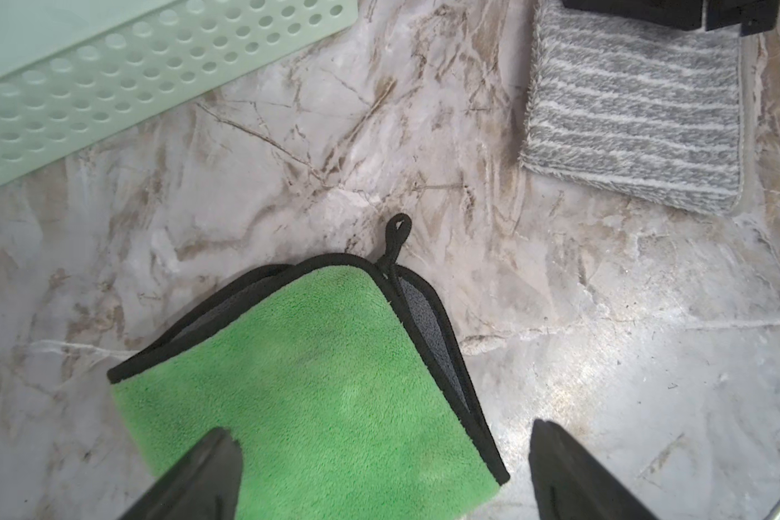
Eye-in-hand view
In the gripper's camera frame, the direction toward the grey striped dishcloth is up.
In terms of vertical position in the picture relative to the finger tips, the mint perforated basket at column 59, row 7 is further up.
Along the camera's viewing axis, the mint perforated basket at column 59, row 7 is 265 millimeters out.
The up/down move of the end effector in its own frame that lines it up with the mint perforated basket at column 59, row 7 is 100 millimeters up.
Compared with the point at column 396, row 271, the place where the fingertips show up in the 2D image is lower.
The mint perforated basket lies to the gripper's left.
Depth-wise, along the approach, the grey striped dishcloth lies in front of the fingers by 180 millimeters.
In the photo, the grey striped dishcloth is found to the right of the gripper.
